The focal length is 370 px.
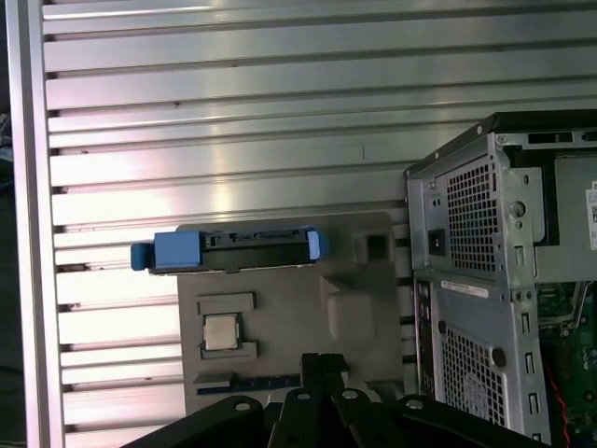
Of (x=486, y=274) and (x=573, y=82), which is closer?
(x=486, y=274)

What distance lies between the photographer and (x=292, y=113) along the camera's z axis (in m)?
0.39

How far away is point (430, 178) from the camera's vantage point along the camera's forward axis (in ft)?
1.15

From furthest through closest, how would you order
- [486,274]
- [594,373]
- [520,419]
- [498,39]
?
1. [498,39]
2. [594,373]
3. [486,274]
4. [520,419]

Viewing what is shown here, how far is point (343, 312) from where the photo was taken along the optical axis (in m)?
0.23

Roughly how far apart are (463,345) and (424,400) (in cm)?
18.5

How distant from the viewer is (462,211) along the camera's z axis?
0.29 m

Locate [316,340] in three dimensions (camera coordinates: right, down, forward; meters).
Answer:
(0.020, 0.111, 0.366)

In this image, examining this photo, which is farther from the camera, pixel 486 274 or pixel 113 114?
pixel 113 114

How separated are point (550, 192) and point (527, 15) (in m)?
0.30

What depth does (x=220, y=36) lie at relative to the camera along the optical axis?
15.22 inches

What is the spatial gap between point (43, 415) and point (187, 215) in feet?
0.81

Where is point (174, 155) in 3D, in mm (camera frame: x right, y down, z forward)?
(-125, -75, 381)

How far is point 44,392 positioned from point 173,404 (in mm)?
131

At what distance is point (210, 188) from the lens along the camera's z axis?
14.94 inches

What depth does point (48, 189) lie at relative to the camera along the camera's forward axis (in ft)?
1.23

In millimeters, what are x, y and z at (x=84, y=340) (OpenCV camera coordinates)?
(-214, 113, 371)

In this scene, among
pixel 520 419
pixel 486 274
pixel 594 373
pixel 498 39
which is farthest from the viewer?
pixel 498 39

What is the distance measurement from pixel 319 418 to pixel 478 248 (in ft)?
0.68

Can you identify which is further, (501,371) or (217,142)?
(217,142)

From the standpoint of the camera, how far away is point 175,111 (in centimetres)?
38.3

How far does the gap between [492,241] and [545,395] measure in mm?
90

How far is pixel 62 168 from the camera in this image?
37.7 cm
